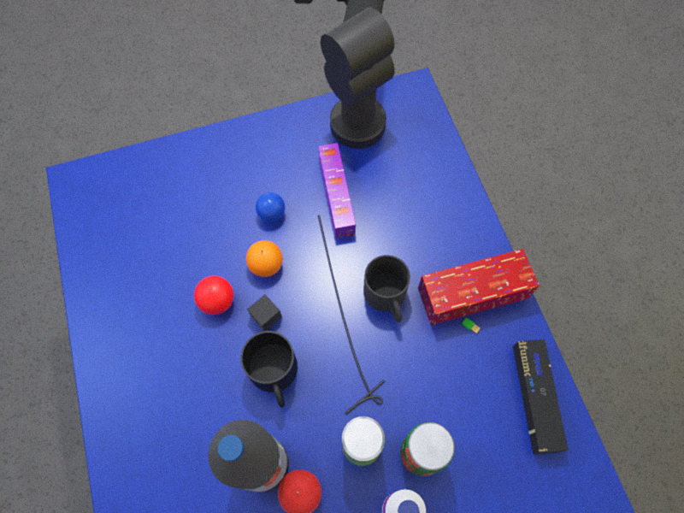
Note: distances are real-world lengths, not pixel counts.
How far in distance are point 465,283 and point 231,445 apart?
52.4 cm

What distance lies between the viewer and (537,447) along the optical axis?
99.3 cm

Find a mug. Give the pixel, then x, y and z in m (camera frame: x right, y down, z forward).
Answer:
(386, 283), at (0.086, 0.051, 1.138)

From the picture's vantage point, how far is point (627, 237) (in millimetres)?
2034

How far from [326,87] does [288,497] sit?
1700 millimetres

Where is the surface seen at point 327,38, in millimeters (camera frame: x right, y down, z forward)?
(-26, -379, 1032)

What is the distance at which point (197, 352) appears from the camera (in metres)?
1.09

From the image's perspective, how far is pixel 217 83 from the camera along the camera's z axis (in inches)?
90.71

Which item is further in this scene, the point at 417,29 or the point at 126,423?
the point at 417,29

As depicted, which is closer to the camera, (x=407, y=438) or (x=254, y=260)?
(x=407, y=438)

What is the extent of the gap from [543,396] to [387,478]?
0.30 meters

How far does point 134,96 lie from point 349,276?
154.1cm

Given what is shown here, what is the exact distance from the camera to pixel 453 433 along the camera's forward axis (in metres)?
1.03

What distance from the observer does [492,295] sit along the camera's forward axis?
1.06m

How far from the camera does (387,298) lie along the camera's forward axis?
1051mm

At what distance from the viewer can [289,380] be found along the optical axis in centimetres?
103.7

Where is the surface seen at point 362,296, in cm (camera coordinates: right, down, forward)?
(4.0, 7.6, 113.2)

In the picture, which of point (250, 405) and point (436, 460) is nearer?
point (436, 460)
